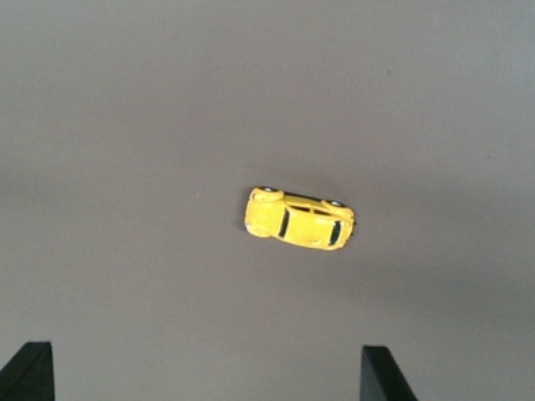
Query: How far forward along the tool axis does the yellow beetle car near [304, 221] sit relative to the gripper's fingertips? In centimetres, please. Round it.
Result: 32
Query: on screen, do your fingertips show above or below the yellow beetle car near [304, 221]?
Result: below
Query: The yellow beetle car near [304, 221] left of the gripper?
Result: nope
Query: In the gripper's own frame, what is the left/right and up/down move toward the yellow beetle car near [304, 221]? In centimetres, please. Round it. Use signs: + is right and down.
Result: [7, 3]
